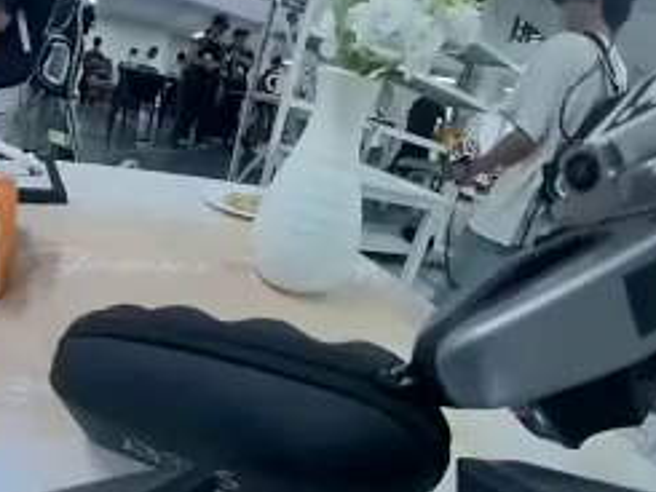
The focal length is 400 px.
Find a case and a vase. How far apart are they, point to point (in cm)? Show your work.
Case: pixel (247, 413), depth: about 10.4 cm
Vase: pixel (317, 212), depth: about 34.4 cm
Offset across the image: about 8.8 cm
Depth offset = 34.4 - 10.4 = 24.0 cm
Straight-line distance = sqrt(offset across the image^2 + depth offset^2) = sqrt(8.8^2 + 24.0^2) = 25.6 cm
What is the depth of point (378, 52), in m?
0.26
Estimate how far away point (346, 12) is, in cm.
28.7
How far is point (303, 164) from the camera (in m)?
0.35
